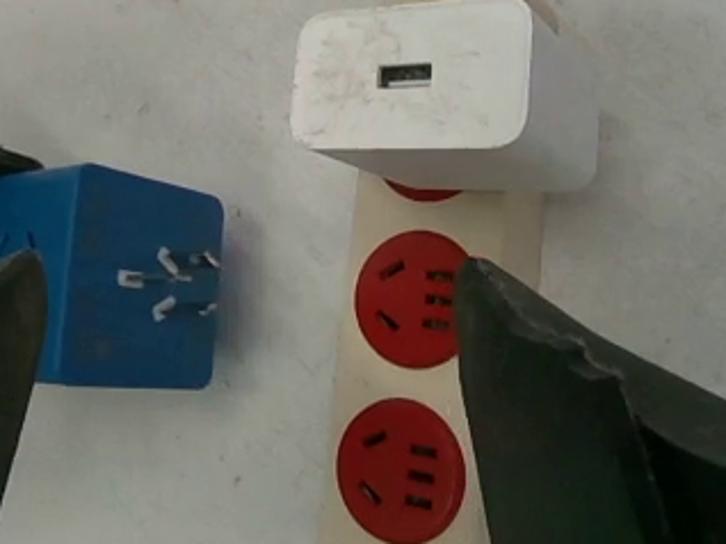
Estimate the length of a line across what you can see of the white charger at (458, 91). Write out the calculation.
True size ≈ 7.0 cm
Endpoints: (293, 89), (595, 94)
Apparent size = √((595 - 293)² + (94 - 89)²) = 302 px
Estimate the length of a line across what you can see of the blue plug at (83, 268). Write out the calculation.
True size ≈ 5.8 cm
Endpoints: (76, 385), (91, 166)
Apparent size = √((91 - 76)² + (385 - 166)²) = 220 px
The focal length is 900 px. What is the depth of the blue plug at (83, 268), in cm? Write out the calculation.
Depth = focal length · true size / apparent size = 900 · 5.8 / 220 = 23.7 cm
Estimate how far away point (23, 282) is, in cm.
13.9
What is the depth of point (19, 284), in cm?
13.6
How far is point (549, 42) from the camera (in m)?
0.182
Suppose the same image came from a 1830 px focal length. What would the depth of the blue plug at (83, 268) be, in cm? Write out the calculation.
Depth = focal length · true size / apparent size = 1830 · 5.8 / 220 = 48.2 cm
